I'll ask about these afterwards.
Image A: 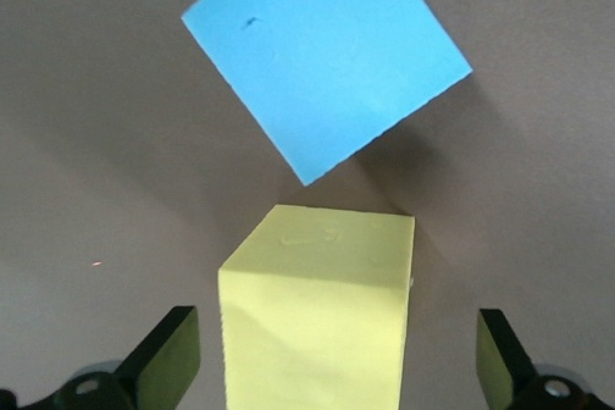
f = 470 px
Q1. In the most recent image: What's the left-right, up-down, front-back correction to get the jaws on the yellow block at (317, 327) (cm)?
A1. 0.6 cm to the left / 0.7 cm up / 0.8 cm back

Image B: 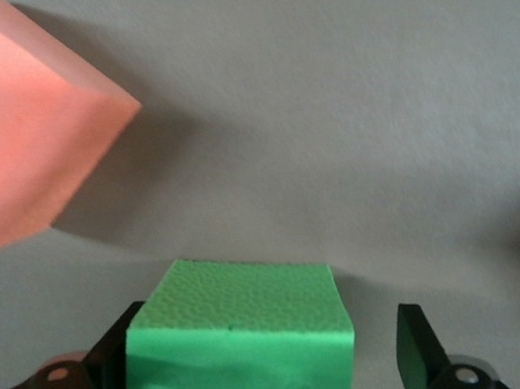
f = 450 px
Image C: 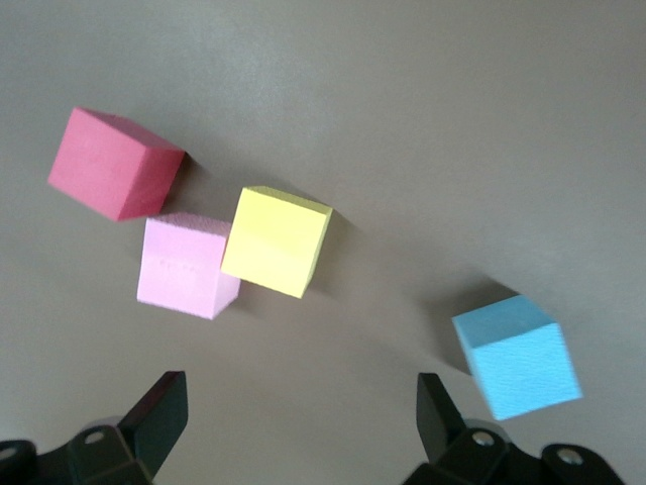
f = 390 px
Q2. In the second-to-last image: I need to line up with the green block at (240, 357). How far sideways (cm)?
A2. 0.6 cm to the left

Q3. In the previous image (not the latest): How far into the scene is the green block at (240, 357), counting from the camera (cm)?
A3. around 11.6 cm

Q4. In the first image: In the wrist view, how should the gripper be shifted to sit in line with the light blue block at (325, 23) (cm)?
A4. 0.1 cm to the left / 10.1 cm up

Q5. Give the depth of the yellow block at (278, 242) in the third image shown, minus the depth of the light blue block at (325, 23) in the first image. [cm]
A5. 14.2 cm

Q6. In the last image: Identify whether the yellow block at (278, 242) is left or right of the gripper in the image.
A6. left

